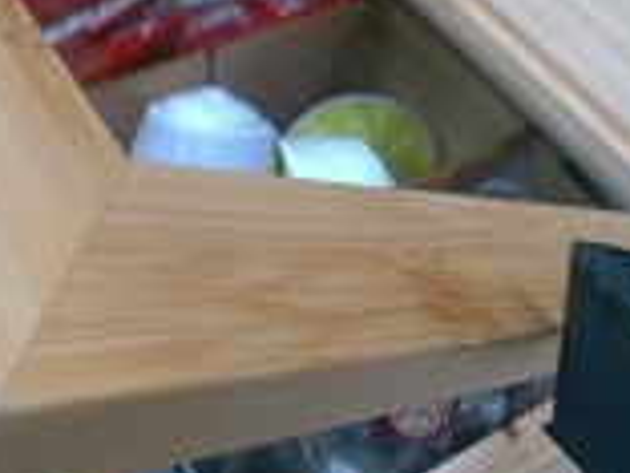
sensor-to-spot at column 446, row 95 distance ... 0.28 m
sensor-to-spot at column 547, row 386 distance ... 0.24 m
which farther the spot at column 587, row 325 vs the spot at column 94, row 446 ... the spot at column 587, row 325
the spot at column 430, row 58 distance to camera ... 0.28 m
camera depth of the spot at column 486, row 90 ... 0.27 m
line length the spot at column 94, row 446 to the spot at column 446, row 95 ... 0.23 m
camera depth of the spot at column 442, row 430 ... 0.21 m
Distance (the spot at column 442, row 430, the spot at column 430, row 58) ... 0.13 m
